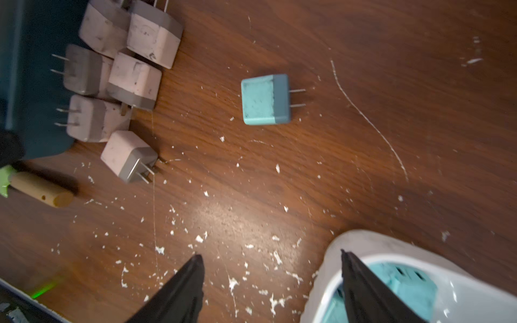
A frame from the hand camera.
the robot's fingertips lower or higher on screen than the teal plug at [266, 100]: lower
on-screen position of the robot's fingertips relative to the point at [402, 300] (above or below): above
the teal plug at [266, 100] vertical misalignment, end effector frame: 6 centimeters up
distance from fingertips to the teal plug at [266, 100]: 12 centimeters
